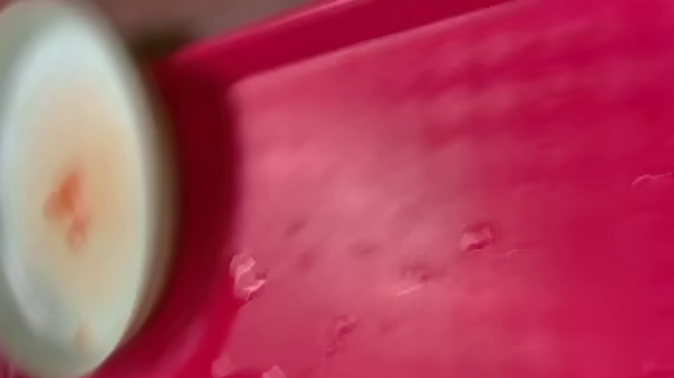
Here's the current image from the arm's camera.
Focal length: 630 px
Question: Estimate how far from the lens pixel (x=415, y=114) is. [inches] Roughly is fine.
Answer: Somewhere near 9 in.

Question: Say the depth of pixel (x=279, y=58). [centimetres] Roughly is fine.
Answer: I'd estimate 26 cm.

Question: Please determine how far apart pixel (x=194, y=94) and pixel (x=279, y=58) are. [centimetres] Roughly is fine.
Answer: Looks like 5 cm.

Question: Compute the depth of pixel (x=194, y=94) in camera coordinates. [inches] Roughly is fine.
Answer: The camera is 12 in from pixel (x=194, y=94).

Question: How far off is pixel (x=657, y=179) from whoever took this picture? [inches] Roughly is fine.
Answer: It's 7 in away.

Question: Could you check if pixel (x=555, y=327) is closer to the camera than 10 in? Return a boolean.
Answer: true

